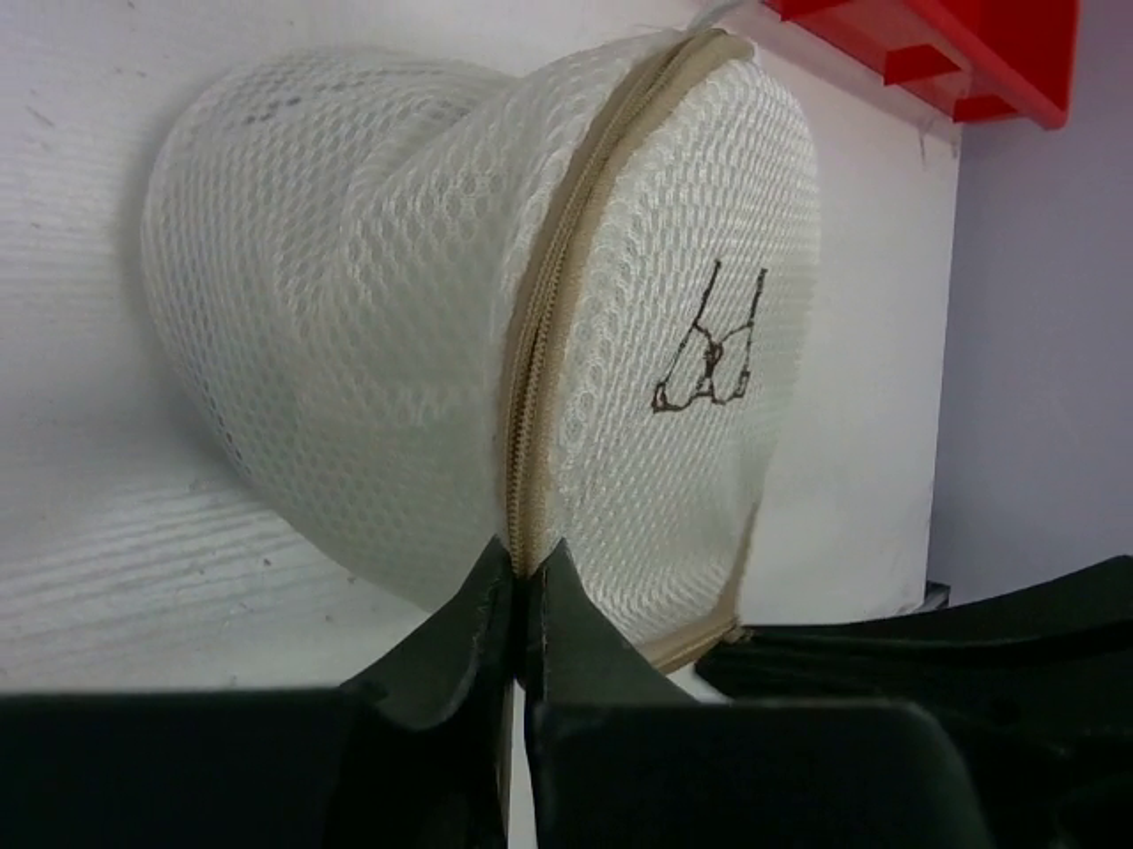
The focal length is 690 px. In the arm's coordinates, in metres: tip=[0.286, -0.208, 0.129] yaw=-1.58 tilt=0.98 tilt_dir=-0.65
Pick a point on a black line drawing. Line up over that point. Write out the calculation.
Black line drawing: pixel (712, 340)
Spot straight below the gripper: (313, 468)
Error right in the picture ≈ 0.052 m
Error up in the picture ≈ 0.044 m
Picture right, in the arm's axes = (cos(yaw), sin(yaw)) = (cos(-1.58), sin(-1.58)) = (-0.009, -1.000)
Picture up, in the arm's axes = (-sin(yaw), cos(yaw)) = (1.000, -0.009)
Move = error right × picture right + error up × picture up = 0.052 × (-0.009, -1.000) + 0.044 × (1.000, -0.009) = (0.044, -0.052) m
Target = tip + move = (0.286, -0.208) + (0.044, -0.052) = (0.330, -0.260) m
Distance to move = √(0.044² + (-0.052)²) = 0.068 m
Lined up before moving (within 0.02 m)? 0.068 ≥ 0.02, so no
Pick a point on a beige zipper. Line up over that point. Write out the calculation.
Beige zipper: pixel (540, 352)
Spot straight below the gripper: (313, 468)
Error right in the picture ≈ -0.011 m (measured parallel to the ground, though from here the point appears right of the landing spot)
Error up in the picture ≈ 0.041 m
Picture right, in the arm's axes = (cos(yaw), sin(yaw)) = (cos(-1.58), sin(-1.58)) = (-0.009, -1.000)
Picture up, in the arm's axes = (-sin(yaw), cos(yaw)) = (1.000, -0.009)
Move = error right × picture right + error up × picture up = -0.011 × (-0.009, -1.000) + 0.041 × (1.000, -0.009) = (0.041, 0.011) m
Target = tip + move = (0.286, -0.208) + (0.041, 0.011) = (0.327, -0.197) m
Distance to move = √(0.041² + 0.011²) = 0.042 m
Lined up before moving (within 0.02 m)? 0.042 ≥ 0.02, so no
